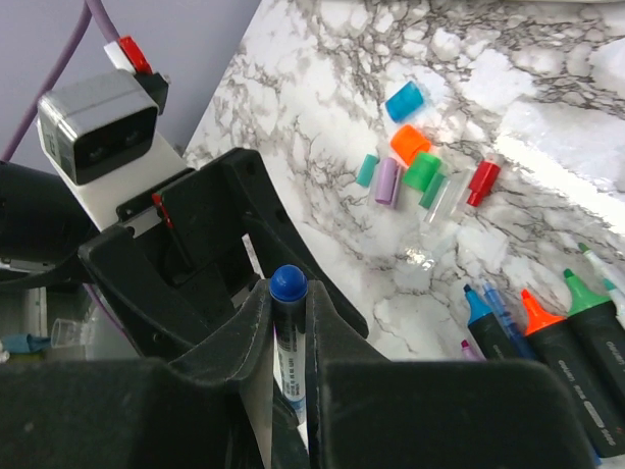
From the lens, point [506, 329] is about 26 cm away.
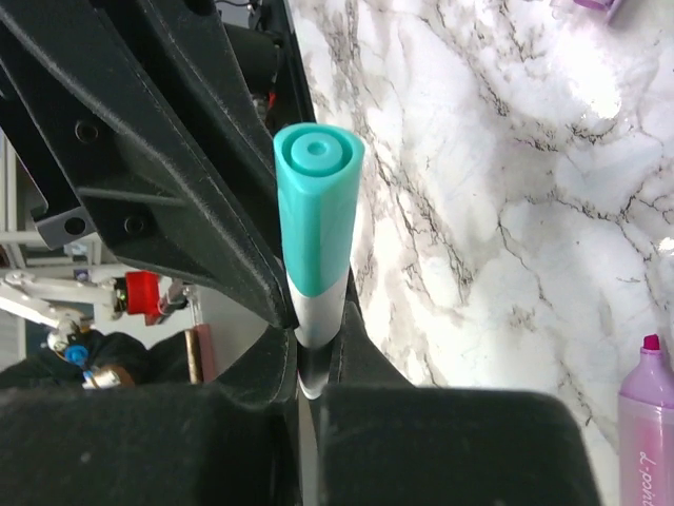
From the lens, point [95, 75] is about 9 cm away.
